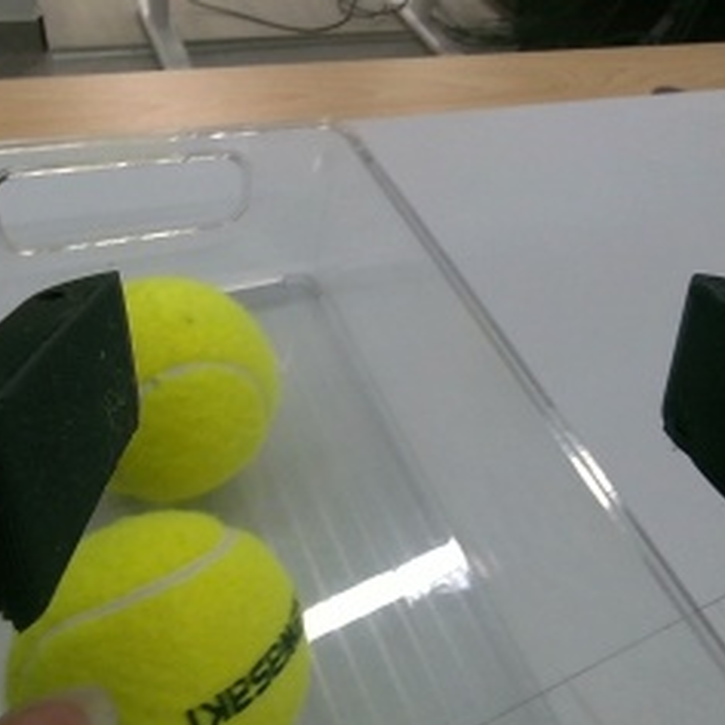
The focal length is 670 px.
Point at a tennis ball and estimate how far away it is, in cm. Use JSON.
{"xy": [204, 348], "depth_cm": 17.7}
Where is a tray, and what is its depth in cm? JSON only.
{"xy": [425, 496], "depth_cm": 23.4}
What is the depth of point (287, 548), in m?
0.212
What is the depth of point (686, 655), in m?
0.145
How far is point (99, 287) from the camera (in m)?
0.091
